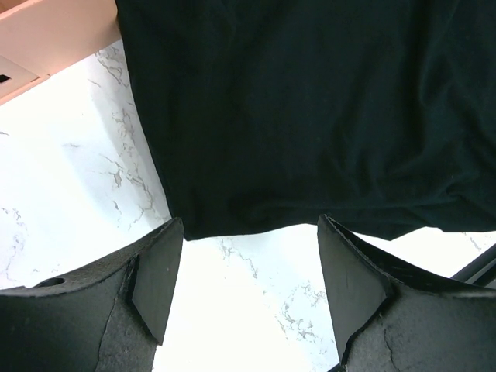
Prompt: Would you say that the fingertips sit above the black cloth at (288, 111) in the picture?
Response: No

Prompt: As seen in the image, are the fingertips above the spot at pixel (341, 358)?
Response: Yes

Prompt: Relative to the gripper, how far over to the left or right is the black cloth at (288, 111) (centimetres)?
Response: Right 3.4 cm

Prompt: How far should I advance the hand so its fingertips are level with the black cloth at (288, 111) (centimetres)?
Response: 13.8 cm

